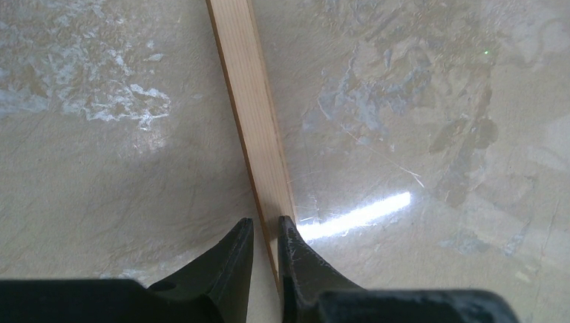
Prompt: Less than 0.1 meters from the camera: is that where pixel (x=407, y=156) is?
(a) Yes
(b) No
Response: b

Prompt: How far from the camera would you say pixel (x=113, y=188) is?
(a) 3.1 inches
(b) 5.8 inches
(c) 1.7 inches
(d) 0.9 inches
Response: b

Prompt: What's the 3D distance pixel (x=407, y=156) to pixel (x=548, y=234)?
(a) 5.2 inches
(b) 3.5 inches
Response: a

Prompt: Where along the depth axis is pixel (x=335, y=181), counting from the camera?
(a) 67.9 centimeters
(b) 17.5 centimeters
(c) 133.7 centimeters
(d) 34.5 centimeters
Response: b

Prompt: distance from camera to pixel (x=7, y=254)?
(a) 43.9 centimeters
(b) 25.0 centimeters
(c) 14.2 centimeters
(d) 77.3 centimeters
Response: c

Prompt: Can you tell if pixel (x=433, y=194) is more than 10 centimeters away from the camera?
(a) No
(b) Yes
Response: b

